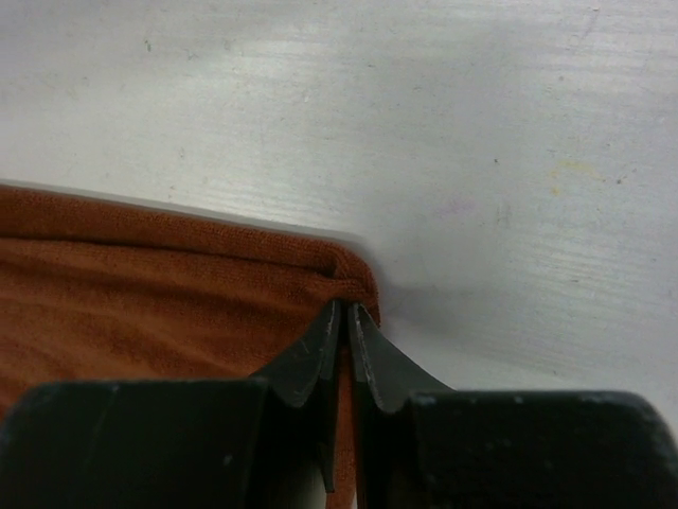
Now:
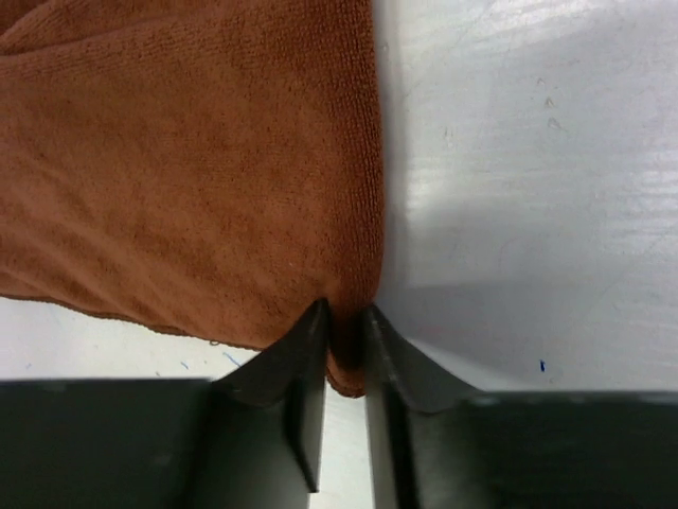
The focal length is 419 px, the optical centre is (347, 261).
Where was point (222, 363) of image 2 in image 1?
out of view
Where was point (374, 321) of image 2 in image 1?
on the gripper
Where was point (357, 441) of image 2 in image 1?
out of view
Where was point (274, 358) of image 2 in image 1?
on the gripper
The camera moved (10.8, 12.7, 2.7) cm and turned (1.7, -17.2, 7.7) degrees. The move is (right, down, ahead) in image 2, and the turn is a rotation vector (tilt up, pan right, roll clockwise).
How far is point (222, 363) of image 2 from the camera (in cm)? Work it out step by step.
Match in image 1: out of view, so can't triangulate
Depth ≈ 20.8 cm
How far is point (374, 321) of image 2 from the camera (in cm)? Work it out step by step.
Match in image 1: it moves with the camera, so can't triangulate
Depth ≈ 11.9 cm
